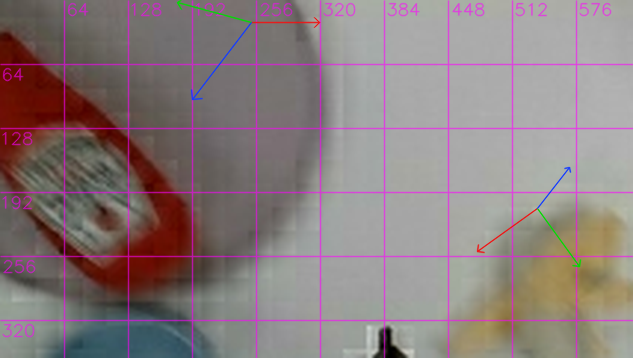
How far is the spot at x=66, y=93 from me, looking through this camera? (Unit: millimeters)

555 millimeters

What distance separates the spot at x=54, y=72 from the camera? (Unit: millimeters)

568 millimeters

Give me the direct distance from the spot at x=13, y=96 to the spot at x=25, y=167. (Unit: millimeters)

42 millimeters

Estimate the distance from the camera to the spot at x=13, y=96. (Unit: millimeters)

546 millimeters

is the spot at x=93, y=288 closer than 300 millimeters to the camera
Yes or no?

no

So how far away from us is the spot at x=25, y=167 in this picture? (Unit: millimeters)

544 millimeters

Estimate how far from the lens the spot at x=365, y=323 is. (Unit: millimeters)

577 millimeters

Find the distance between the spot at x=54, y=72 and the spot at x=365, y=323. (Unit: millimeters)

246 millimeters

